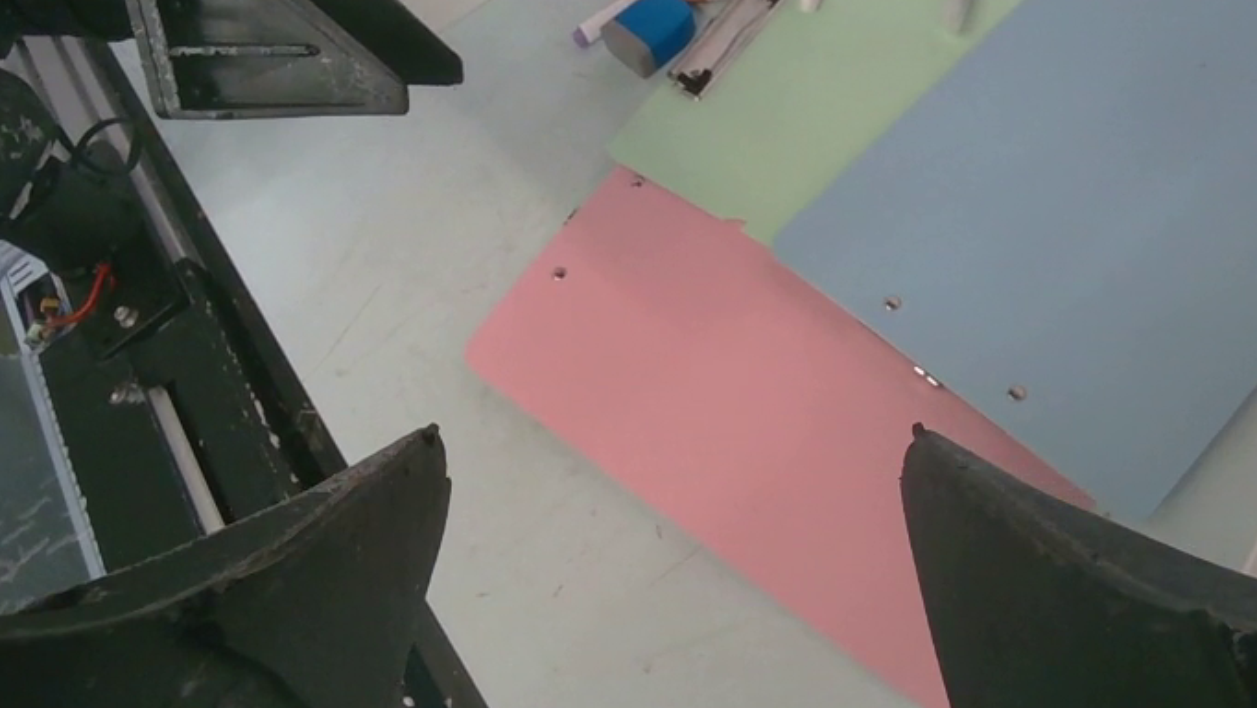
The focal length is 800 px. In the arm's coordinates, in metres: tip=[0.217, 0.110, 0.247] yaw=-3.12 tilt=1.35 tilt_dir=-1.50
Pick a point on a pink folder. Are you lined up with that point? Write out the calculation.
Pink folder: at (688, 364)
Where the gripper would land if lowered vertically: (789, 619)
Error right in the picture: about -0.044 m
Error up in the picture: about 0.130 m
Picture right, in the arm's axes = (cos(yaw), sin(yaw)) = (cos(-3.12), sin(-3.12)) = (-1.000, -0.022)
Picture up, in the arm's axes = (-sin(yaw), cos(yaw)) = (0.022, -1.000)
Move = error right * picture right + error up * picture up = -0.044 * (-1.000, -0.022) + 0.130 * (0.022, -1.000) = (0.047, -0.129) m
Target = tip + move = (0.217, 0.110) + (0.047, -0.129) = (0.264, -0.019) m
Length of the move = sqrt(0.047^2 + (-0.129)^2) = 0.137 m
Lined up (within 0.02 m)? 0.137 >= 0.02, so no
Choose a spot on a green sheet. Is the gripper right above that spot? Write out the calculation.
Green sheet: at (747, 148)
Where the gripper would land if lowered vertically: (789, 619)
Error right in the picture: about -0.007 m
Error up in the picture: about 0.266 m
Picture right, in the arm's axes = (cos(yaw), sin(yaw)) = (cos(-3.12), sin(-3.12)) = (-1.000, -0.022)
Picture up, in the arm's axes = (-sin(yaw), cos(yaw)) = (0.022, -1.000)
Move = error right * picture right + error up * picture up = -0.007 * (-1.000, -0.022) + 0.266 * (0.022, -1.000) = (0.013, -0.266) m
Target = tip + move = (0.217, 0.110) + (0.013, -0.266) = (0.230, -0.156) m
Length of the move = sqrt(0.013^2 + (-0.266)^2) = 0.266 m
Lined up (within 0.02 m)? 0.266 >= 0.02, so no
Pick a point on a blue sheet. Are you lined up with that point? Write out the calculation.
Blue sheet: at (1116, 207)
Where the gripper would land if lowered vertically: (789, 619)
Error right in the picture: about 0.178 m
Error up in the picture: about 0.191 m
Picture right, in the arm's axes = (cos(yaw), sin(yaw)) = (cos(-3.12), sin(-3.12)) = (-1.000, -0.022)
Picture up, in the arm's axes = (-sin(yaw), cos(yaw)) = (0.022, -1.000)
Move = error right * picture right + error up * picture up = 0.178 * (-1.000, -0.022) + 0.191 * (0.022, -1.000) = (-0.174, -0.195) m
Target = tip + move = (0.217, 0.110) + (-0.174, -0.195) = (0.043, -0.085) m
Length of the move = sqrt((-0.174)^2 + (-0.195)^2) = 0.261 m
Lined up (within 0.02 m)? 0.261 >= 0.02, so no
